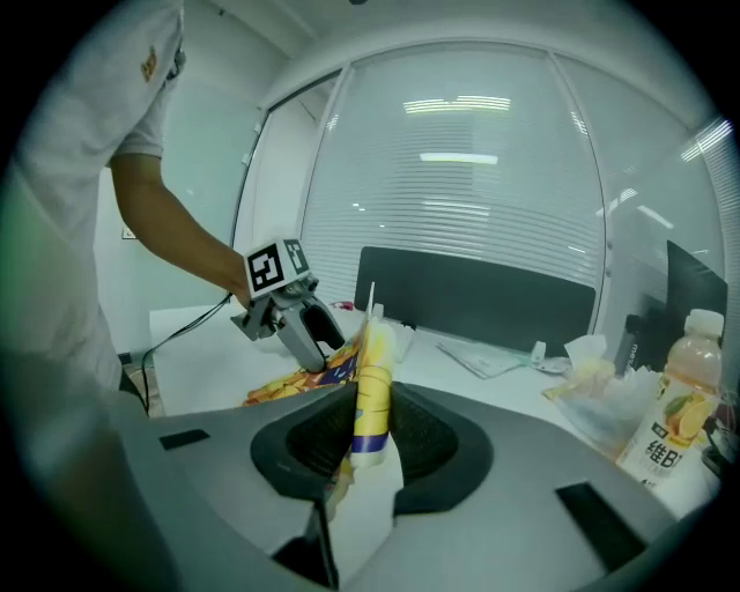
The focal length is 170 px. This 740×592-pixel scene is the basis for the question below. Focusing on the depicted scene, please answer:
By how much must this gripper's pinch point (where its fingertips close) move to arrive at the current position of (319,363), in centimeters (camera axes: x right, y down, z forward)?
(-6.3, 3.7, 11.1)

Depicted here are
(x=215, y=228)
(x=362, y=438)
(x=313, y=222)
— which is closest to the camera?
(x=362, y=438)

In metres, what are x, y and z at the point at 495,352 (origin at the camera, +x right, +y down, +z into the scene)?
(0.348, 0.159, 0.422)

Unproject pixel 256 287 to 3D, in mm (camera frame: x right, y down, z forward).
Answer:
(-154, -11, 206)

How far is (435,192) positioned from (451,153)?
0.600 ft

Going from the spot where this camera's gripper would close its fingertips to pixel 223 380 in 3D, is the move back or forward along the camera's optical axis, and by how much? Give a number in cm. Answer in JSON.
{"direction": "forward", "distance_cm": 8.7}

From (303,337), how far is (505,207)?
0.67m

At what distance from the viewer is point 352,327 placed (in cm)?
41.4

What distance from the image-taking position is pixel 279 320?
22.3 cm

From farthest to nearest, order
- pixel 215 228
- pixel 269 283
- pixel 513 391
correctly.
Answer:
pixel 215 228
pixel 513 391
pixel 269 283

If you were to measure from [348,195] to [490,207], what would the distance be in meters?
0.56

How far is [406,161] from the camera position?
22.84 inches

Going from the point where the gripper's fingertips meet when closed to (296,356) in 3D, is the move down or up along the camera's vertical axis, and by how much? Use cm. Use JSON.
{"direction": "down", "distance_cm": 2.9}

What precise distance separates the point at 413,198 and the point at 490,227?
0.29m

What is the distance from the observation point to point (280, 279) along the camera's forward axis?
0.20 metres

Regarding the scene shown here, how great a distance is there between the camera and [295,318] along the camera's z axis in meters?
0.22

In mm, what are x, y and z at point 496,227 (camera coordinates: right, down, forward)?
(400, -221, 471)

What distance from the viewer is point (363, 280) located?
0.65 meters

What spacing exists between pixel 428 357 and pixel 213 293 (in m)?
1.64

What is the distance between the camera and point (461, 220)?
1.696 feet

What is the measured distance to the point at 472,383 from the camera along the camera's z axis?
28.1cm

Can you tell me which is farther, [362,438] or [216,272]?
[216,272]

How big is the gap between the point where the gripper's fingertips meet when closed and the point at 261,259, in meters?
0.20

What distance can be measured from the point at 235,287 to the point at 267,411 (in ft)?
0.82

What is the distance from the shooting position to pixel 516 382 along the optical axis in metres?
0.28

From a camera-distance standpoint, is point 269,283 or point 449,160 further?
point 449,160
